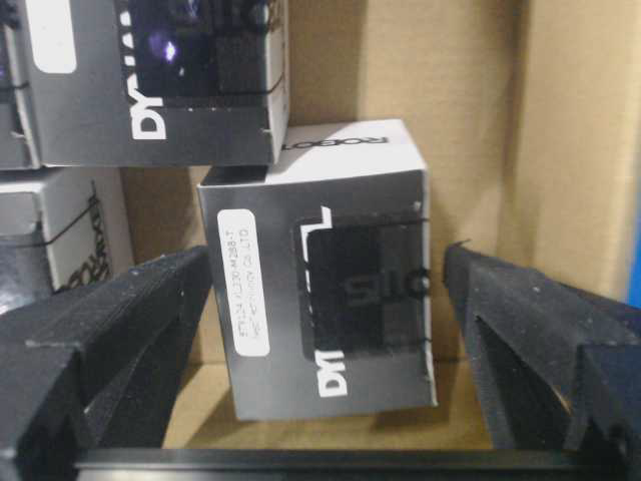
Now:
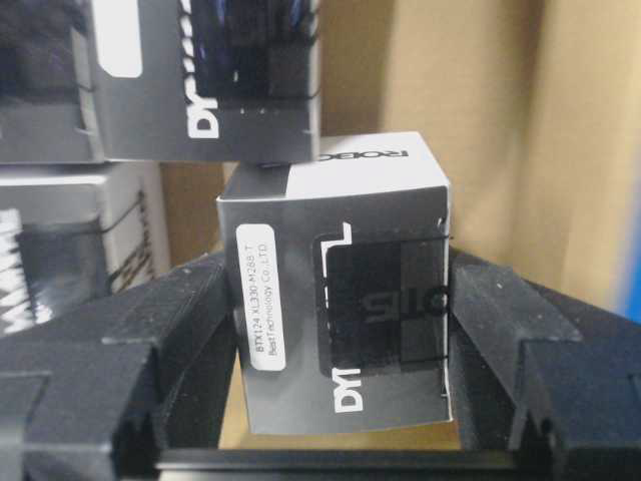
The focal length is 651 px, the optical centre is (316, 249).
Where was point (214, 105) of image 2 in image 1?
[159, 103]
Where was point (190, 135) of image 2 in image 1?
[134, 137]
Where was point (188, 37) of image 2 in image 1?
[127, 29]
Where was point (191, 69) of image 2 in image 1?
[132, 63]
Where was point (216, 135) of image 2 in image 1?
[163, 136]
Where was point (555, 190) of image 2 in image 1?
[540, 189]
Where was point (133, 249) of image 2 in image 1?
[84, 260]
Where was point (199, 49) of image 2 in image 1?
[140, 41]
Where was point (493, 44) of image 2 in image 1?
[472, 31]
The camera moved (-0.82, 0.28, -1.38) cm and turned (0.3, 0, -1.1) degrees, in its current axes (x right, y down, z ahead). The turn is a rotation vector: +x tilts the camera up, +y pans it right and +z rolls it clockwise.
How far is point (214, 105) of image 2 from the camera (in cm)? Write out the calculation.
In image 1: (159, 103)
Lens distortion: small
Corrected for the turn = (159, 103) rotated by (-0.3, 0, 1.1) degrees = (162, 104)
Parallax in x = 162 − 214 = -52 px
Pixels from centre = 162 − 316 = -154 px
Depth = (focal length × move right − pixels from centre × move ahead) / parallax = (651 × (-0.82) − (-154) × (-1.38)) / (-52) = (-533.82 − 212.52) / (-52) = -746.34 / (-52) = 14.4 cm
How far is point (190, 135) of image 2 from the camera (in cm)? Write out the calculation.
In image 1: (134, 137)
Lens distortion: small
Corrected for the turn = (134, 137) rotated by (-0.3, 0, 1.1) degrees = (136, 137)
Parallax in x = 136 − 190 = -54 px
Pixels from centre = 136 − 316 = -180 px
Depth = (focal length × move right − pixels from centre × move ahead) / parallax = (651 × (-0.82) − (-180) × (-1.38)) / (-54) = (-533.82 − 248.4) / (-54) = -782.22 / (-54) = 14.5 cm
